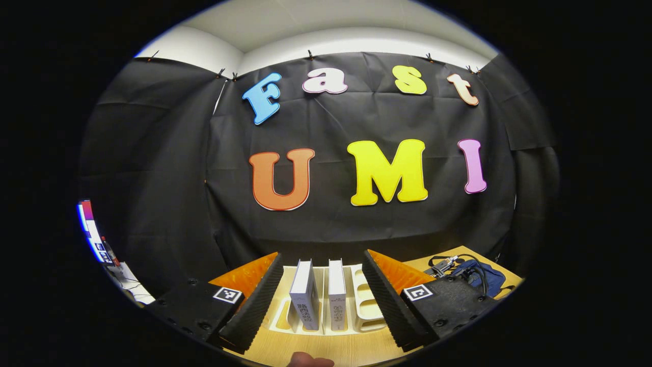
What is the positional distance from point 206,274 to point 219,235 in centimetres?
25.9

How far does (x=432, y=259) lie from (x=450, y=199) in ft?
1.062

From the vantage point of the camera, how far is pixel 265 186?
2.088 ft

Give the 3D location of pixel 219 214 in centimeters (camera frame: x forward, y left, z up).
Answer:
(65.1, 49.3, -16.8)

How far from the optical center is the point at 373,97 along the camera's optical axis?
567 mm

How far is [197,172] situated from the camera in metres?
0.596

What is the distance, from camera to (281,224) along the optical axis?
0.628m

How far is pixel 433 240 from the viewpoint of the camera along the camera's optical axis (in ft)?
1.855

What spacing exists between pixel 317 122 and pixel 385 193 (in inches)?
16.32

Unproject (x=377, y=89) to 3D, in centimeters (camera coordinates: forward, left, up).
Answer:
(56.3, -23.4, 46.0)

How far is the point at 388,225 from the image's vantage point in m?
0.574

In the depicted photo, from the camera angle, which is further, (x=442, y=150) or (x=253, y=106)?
(x=253, y=106)

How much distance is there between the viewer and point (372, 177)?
22.70 inches

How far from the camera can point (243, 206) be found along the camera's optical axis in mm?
656

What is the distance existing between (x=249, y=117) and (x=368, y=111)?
1.729 feet

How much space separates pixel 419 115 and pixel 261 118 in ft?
2.279

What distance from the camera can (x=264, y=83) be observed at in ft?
2.109

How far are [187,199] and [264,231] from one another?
39.3 centimetres

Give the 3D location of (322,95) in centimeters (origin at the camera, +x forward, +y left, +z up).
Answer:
(60.3, 0.2, 43.1)
